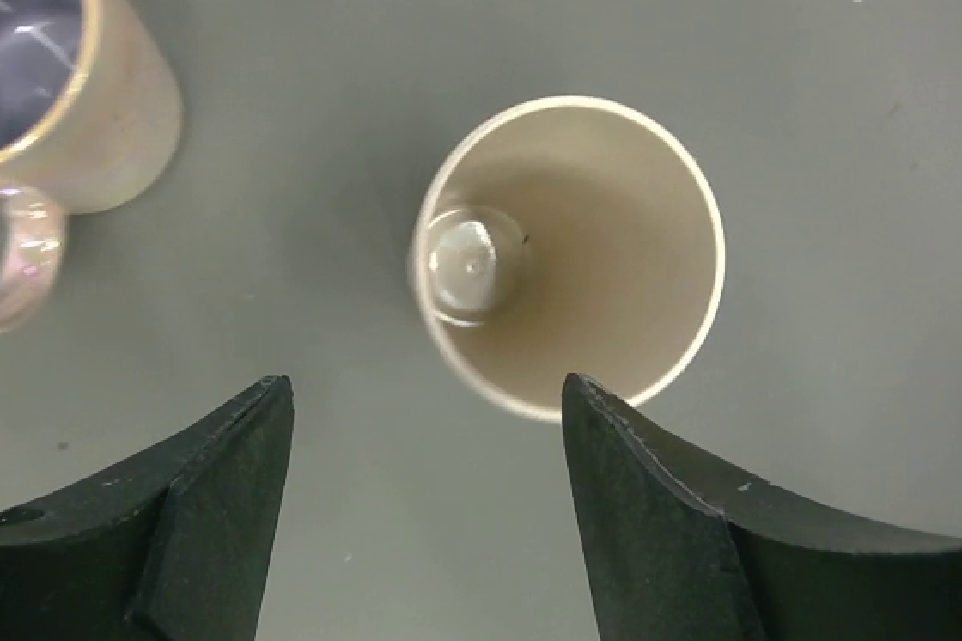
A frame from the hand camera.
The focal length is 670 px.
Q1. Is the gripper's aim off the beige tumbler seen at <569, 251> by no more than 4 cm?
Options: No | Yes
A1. No

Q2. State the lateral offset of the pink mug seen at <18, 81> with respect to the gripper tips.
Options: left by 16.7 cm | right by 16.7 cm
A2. left by 16.7 cm

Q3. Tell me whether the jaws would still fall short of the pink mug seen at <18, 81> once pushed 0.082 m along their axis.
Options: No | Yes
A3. Yes

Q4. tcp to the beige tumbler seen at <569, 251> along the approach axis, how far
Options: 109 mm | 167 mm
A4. 109 mm

